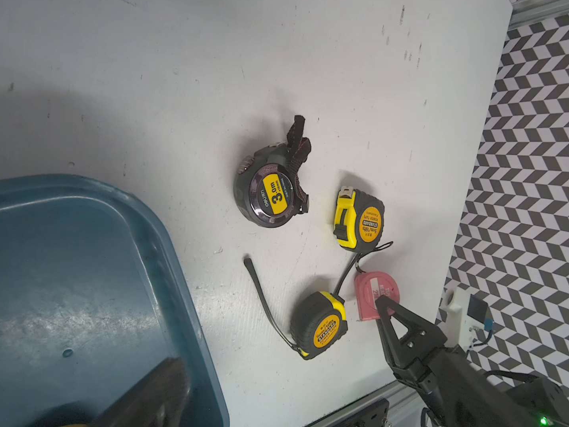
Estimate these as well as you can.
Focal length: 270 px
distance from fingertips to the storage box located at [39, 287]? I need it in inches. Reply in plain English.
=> Something like 7.9 in.
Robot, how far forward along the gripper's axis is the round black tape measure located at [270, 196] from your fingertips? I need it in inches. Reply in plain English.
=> Approximately 6.4 in.
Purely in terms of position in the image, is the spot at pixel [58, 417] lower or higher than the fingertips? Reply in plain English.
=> The spot at pixel [58, 417] is lower in the image.
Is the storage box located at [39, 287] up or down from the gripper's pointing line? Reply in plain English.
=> To aim directly at the storage box located at [39, 287], the end effector must shift, in its own frame, down.
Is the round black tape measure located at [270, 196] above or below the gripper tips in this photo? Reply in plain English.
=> The round black tape measure located at [270, 196] appears above the gripper tips in the photo.
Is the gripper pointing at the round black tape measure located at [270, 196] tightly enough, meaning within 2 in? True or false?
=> True.
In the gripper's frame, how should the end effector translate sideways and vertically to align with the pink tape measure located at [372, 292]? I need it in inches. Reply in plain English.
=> In the gripper frame, pointing the fingers straight at the pink tape measure located at [372, 292] calls for a shift of 4.4 in right and 7.3 in down.
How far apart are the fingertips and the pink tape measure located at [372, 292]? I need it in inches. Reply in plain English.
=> About 12.3 in from the pink tape measure located at [372, 292].
